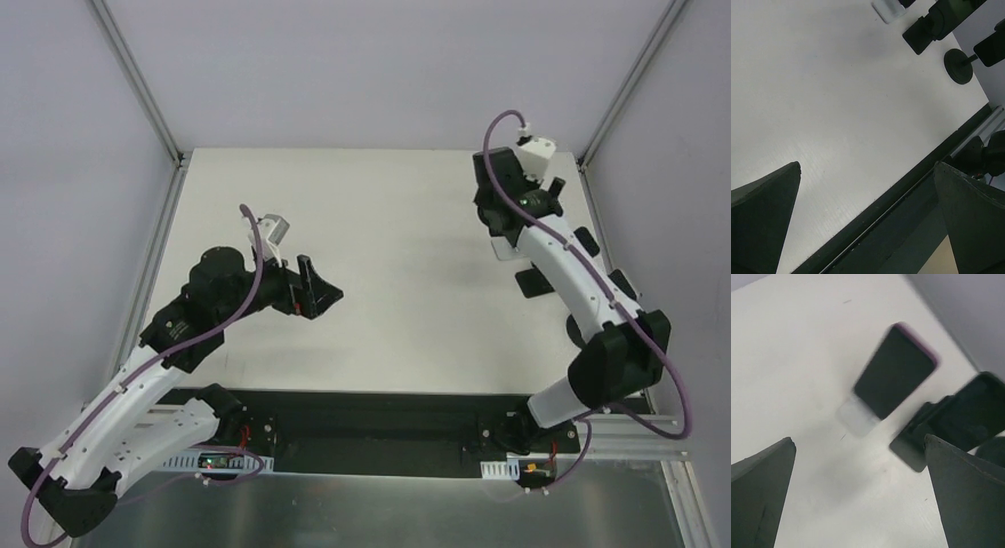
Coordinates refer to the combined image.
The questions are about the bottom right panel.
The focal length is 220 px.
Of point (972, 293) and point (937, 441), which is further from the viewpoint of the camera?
point (972, 293)

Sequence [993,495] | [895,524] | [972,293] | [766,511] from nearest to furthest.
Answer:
[993,495], [766,511], [895,524], [972,293]

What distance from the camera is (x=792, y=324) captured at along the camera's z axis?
42.3 cm

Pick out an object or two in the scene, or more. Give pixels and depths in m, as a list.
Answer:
- small translucent white stand (857,416): 0.393 m
- black phone stand (963,416): 0.280 m

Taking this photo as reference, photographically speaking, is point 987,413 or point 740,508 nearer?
point 740,508

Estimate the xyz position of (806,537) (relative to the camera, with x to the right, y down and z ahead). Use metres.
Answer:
(-0.097, 0.199, 0.343)

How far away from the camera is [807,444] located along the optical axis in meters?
0.38

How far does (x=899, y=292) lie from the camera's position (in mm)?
463

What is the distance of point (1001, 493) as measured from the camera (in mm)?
69

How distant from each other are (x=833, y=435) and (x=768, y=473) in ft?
0.92

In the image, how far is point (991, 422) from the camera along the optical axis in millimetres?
266

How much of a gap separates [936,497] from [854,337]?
363mm

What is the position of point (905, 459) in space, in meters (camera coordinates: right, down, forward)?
(0.065, 0.083, 0.383)

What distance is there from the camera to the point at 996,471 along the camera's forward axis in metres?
0.09

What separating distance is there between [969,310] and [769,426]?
0.44 meters

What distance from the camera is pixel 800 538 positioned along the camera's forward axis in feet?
1.12

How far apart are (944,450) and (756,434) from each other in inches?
13.49

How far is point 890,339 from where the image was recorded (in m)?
0.24
